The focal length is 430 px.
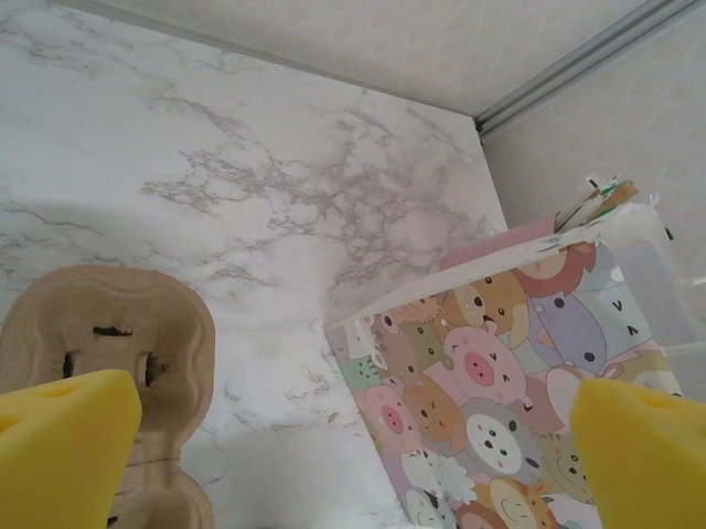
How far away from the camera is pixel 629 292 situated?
0.221m

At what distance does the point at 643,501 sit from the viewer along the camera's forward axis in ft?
0.239

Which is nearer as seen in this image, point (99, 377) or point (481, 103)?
point (99, 377)

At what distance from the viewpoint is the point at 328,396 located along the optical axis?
40.6 centimetres

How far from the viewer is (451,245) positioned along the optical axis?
0.598 m

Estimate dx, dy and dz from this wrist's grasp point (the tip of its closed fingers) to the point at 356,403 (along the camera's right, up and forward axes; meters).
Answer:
(0.004, -0.108, 0.326)

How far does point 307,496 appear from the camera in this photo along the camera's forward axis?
0.364m

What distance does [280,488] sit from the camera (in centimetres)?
35.2

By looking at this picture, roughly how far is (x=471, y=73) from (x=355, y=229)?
345 millimetres

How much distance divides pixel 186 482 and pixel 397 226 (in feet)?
1.230

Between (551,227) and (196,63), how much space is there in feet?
1.312

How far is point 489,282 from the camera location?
0.277 meters

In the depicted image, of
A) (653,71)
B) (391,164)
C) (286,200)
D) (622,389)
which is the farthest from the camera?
(653,71)

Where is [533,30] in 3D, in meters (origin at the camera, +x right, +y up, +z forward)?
(0.249, 0.318, 0.585)

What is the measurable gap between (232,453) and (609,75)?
0.722 m

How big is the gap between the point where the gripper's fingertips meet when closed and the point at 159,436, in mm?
195

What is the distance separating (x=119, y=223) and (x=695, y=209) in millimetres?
692

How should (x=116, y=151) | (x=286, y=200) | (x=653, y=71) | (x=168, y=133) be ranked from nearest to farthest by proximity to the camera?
(x=116, y=151) < (x=168, y=133) < (x=286, y=200) < (x=653, y=71)

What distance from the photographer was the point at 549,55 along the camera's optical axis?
2.149ft

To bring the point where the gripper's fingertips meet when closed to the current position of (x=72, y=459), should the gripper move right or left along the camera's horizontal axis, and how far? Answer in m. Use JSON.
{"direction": "left", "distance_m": 0.050}

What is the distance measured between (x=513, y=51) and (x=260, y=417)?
0.598m

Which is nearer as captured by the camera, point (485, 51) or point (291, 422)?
point (291, 422)

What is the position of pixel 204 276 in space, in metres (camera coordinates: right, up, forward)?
(-0.125, -0.011, 0.368)

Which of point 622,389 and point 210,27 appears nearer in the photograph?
point 622,389

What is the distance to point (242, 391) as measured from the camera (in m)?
0.358

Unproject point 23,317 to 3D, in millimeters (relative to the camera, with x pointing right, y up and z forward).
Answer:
(-167, -28, 218)

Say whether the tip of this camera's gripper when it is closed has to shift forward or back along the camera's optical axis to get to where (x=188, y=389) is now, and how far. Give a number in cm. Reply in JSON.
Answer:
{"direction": "forward", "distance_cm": 16.5}
